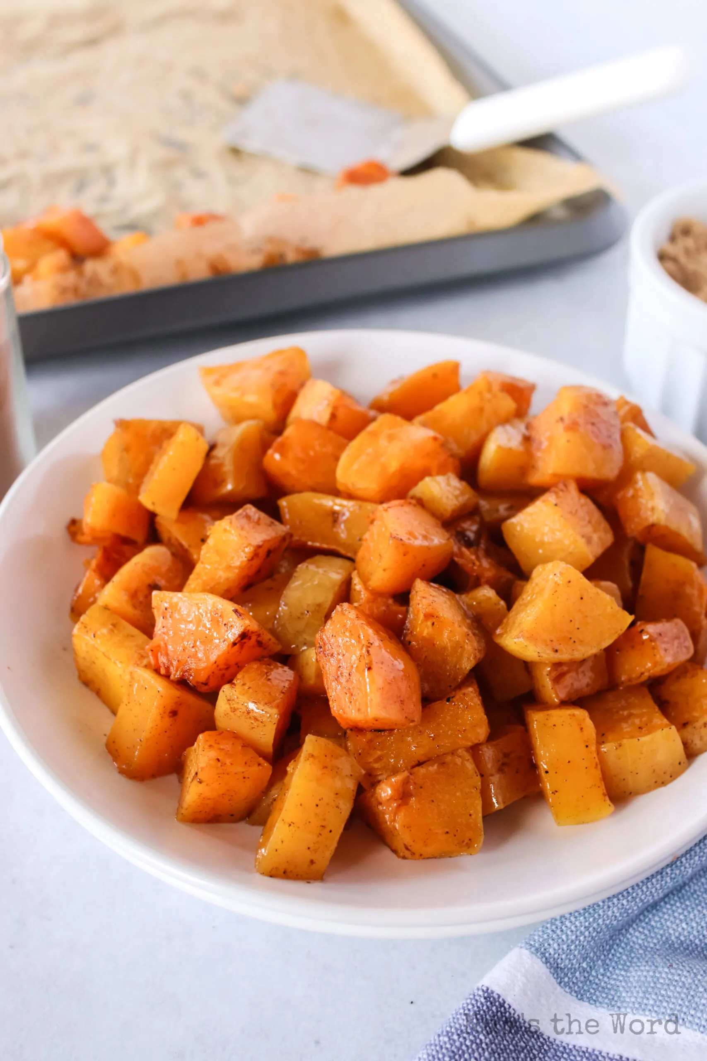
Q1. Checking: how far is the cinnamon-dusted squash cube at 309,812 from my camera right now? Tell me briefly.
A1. The cinnamon-dusted squash cube at 309,812 is at a depth of 35.9 centimetres.

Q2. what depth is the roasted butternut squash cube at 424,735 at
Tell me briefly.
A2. Measured from the camera, the roasted butternut squash cube at 424,735 is 36.9 centimetres away.

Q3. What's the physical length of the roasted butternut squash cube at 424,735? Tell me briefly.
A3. The estimated length of the roasted butternut squash cube at 424,735 is 3.5 centimetres.

